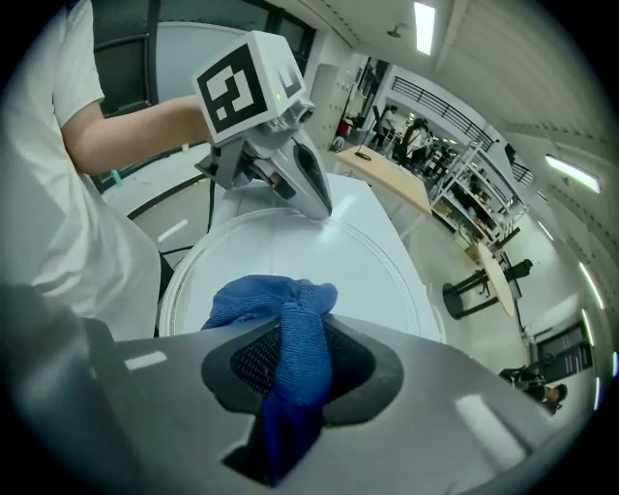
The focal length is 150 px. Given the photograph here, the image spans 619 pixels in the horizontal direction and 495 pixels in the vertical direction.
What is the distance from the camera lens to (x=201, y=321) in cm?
11.2

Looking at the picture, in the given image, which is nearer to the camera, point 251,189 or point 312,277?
point 312,277

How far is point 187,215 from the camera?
4.093 ft

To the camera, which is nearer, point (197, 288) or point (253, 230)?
point (197, 288)

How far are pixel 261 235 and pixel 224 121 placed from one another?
12.3cm

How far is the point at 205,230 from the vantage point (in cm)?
122.6

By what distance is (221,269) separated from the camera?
5.48 inches

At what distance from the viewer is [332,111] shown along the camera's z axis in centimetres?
228.4

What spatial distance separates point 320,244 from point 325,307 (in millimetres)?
101

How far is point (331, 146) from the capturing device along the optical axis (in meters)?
3.305

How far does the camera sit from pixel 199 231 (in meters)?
1.198

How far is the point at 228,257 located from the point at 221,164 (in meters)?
0.098

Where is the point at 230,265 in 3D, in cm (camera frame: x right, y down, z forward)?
(-8.3, 2.4, 14.3)

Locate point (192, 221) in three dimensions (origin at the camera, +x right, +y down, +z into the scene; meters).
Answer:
(-1.156, -0.208, 1.227)

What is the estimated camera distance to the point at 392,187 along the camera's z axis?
1.091 m

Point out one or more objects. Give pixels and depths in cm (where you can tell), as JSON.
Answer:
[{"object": "bunched blue cloth", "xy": [280, 310]}, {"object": "plate", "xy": [368, 281], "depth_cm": 16.9}]

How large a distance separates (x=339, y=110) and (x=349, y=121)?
1031 mm

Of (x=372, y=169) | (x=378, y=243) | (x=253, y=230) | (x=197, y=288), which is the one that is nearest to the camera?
(x=197, y=288)
